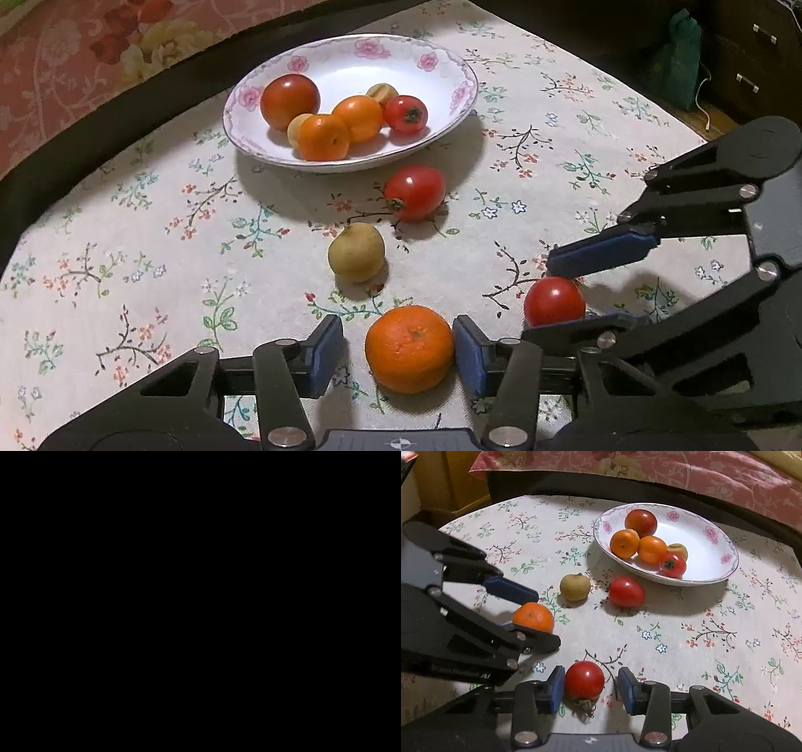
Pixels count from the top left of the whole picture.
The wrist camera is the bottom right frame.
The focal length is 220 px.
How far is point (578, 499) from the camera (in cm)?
37.3
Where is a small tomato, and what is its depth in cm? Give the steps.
Location: (584, 680)
Endpoints: (584, 700), (585, 660)
Size in the image = √((585 - 584)² + (700 - 660)²) = 40 px
Real size ≈ 2.7 cm
Depth = focal length × real size / size in the image = 220 × 2.7 / 40 = 14.8 cm
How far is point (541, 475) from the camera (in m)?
0.382
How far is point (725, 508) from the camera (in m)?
0.269
